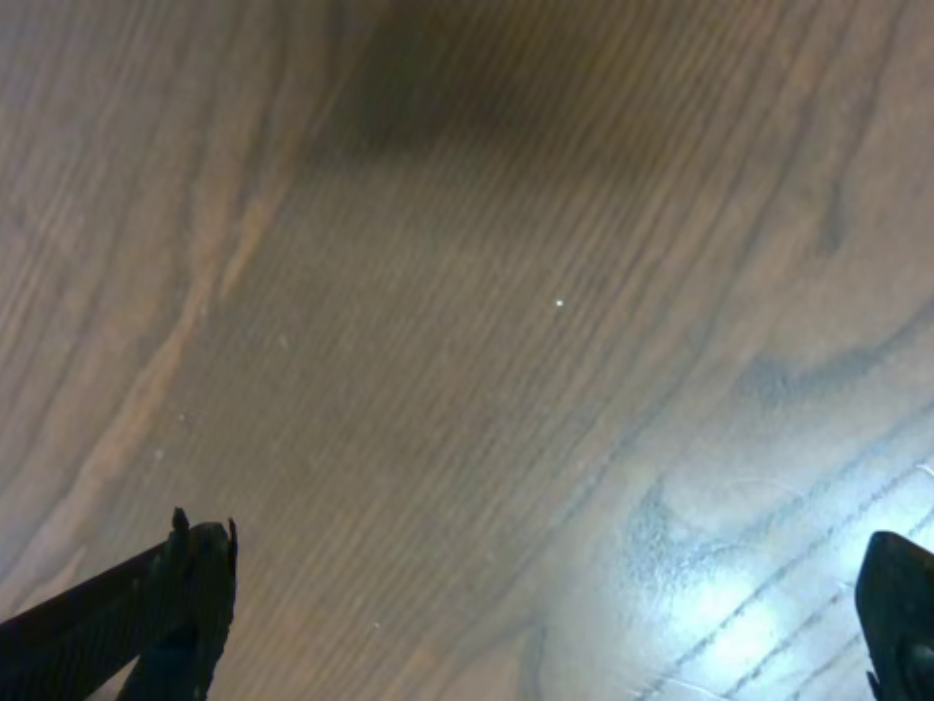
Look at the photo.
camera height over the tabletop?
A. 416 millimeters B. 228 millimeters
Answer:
B.
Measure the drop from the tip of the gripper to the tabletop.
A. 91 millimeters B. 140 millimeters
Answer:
B.
